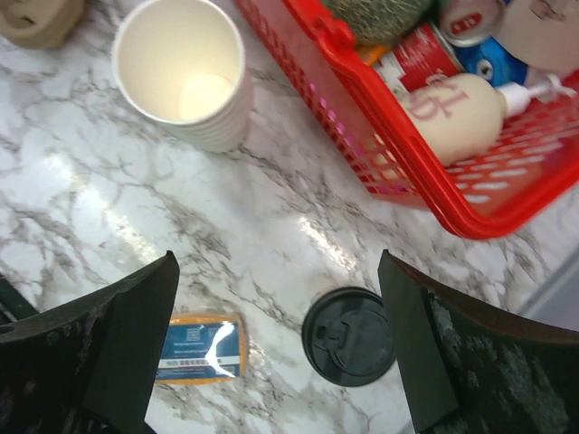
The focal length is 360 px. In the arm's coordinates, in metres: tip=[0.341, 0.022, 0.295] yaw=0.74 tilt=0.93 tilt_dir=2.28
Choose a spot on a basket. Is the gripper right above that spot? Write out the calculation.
Basket: pixel (483, 196)
Where the gripper would land: (276, 249)
Gap right in the image ≈ 0.139 m
Gap up in the image ≈ 0.038 m
Image right, in the arm's axes = (cos(yaw), sin(yaw)) = (cos(0.74), sin(0.74)) = (0.738, 0.674)
Image up, in the arm's axes = (-sin(yaw), cos(yaw)) = (-0.674, 0.738)
Move = gap right × image right + gap up × image up = 0.139 × (0.738, 0.674) + 0.038 × (-0.674, 0.738) = (0.077, 0.122) m
Goal = tip + move = (0.341, 0.022) + (0.077, 0.122) = (0.418, 0.144) m
Length of the move = √(0.077² + 0.122²) = 0.144 m
Lined up (within 0.02 m)? 0.144 ≥ 0.02, so no
